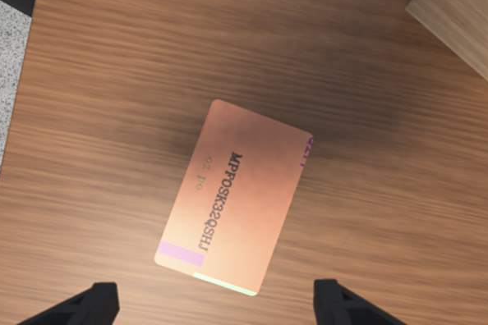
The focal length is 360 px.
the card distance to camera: 0.181 meters
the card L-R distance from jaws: 0.001 meters right
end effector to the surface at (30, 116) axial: 0.079 meters
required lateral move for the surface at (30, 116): left
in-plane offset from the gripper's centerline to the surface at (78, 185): 0.074 meters left, 0.004 meters up
